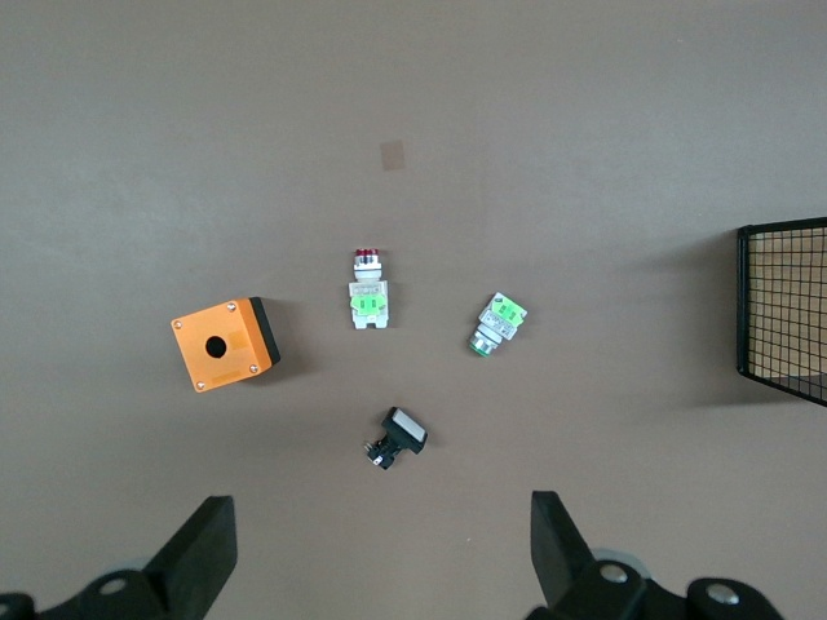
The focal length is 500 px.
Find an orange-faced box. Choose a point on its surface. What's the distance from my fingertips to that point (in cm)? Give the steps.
Where the fingertips would meet: pixel (386, 504), depth ≈ 16.4 cm
Orange-faced box: pixel (225, 341), depth ≈ 48.9 cm
Forward = object depth - fingertip depth = 48.9 - 16.4 = 32.5 cm
Right of the fingertips ≈ -17.8 cm
Down from the fingertips ≈ -3.7 cm
Distance = √(forward² + right² + down²) = √(32.5² + (-17.8)² + (-3.7)²) = 37.2 cm
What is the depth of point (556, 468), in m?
0.554
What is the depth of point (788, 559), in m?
0.555
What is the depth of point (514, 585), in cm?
57.2
